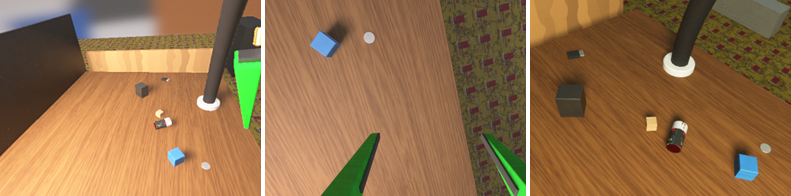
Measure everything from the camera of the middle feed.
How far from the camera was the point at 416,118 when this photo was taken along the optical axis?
403 mm

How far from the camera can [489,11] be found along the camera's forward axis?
1.094 m

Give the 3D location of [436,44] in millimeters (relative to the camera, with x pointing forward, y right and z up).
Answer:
(364, 98, 127)

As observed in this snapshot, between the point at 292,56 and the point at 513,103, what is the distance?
1.556 meters

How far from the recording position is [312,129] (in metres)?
0.393

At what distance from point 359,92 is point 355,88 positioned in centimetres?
1.2

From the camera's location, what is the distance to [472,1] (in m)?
1.074

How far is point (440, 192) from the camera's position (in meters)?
0.463

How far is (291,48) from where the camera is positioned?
1.150 feet

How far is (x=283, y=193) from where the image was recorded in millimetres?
427

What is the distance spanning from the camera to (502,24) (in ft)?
3.674

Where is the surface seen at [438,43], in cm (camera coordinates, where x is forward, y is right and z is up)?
(36.4, 10.4, 12.9)

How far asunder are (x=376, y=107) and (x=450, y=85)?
0.636 feet

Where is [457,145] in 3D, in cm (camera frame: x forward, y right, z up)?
(42.9, 17.6, -13.4)

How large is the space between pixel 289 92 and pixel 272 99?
1.59 inches

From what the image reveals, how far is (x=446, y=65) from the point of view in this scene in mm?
376

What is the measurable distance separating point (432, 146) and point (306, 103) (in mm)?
330
